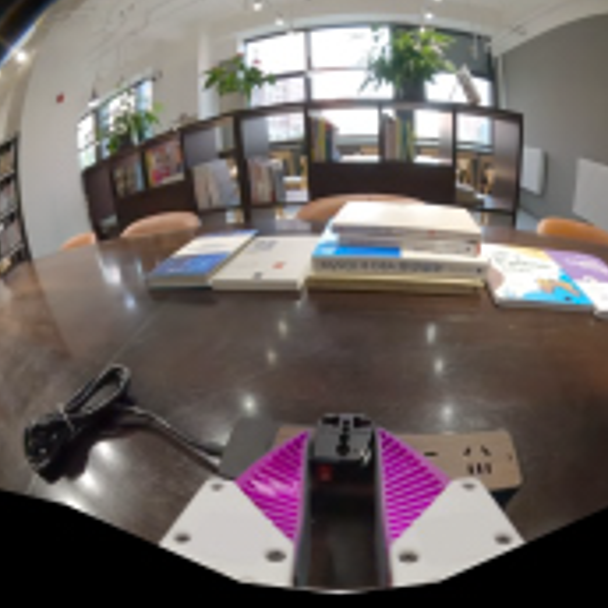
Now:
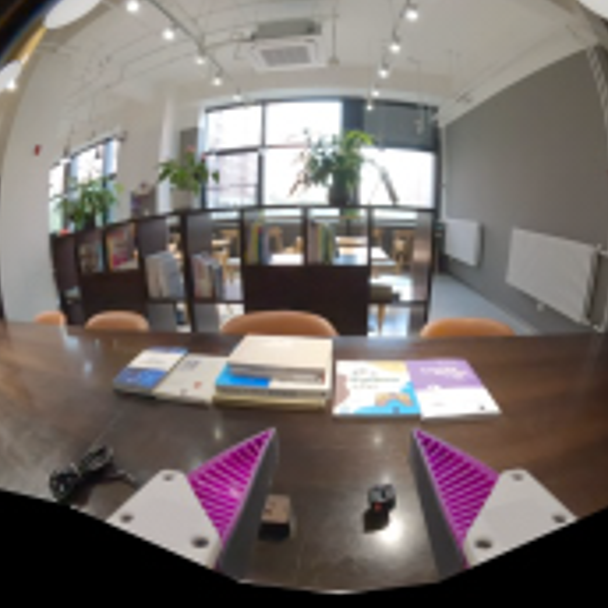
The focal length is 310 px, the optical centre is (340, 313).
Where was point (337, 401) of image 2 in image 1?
[494, 283]
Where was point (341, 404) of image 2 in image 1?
[501, 287]
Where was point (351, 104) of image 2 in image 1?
[400, 30]
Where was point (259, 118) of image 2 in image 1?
[303, 45]
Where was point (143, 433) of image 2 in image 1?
[189, 338]
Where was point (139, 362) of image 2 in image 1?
[188, 250]
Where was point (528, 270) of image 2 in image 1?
[596, 202]
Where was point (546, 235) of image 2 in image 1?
out of view
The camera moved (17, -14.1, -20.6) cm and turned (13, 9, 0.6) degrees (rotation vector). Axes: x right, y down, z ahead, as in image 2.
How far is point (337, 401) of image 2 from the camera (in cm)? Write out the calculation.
Match in image 1: (494, 283)
Lens distortion: too large to triangulate
Depth ≈ 67.1 cm
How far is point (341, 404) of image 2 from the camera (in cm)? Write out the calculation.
Match in image 1: (501, 287)
Lens distortion: too large to triangulate
Depth ≈ 65.8 cm
